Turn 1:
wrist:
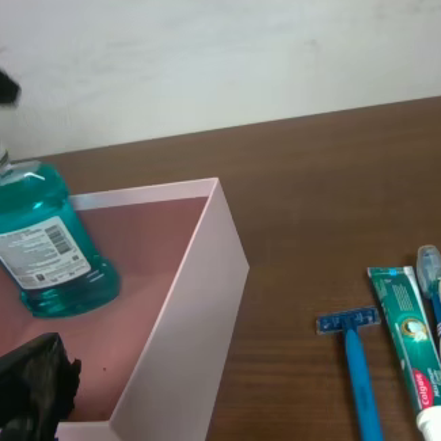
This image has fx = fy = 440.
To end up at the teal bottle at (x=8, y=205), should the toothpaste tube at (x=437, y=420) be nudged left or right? left
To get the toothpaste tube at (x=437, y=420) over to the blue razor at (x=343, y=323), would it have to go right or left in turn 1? left
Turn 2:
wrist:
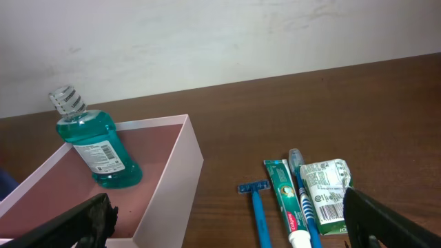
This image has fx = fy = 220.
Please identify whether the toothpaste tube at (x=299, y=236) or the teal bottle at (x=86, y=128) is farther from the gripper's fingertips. teal bottle
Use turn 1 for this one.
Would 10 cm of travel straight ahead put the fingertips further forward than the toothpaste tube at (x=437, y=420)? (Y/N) Y
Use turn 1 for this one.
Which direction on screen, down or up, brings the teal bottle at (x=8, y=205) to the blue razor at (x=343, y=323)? down
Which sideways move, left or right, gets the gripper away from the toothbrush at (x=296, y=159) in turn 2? left
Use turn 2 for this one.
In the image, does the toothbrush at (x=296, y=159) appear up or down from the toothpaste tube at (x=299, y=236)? up
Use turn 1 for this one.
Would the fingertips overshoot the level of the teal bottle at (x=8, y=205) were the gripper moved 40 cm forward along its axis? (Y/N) Y
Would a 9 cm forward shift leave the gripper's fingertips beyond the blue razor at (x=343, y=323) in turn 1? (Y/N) N
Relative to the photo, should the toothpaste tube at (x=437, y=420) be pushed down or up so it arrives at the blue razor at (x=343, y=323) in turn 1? up
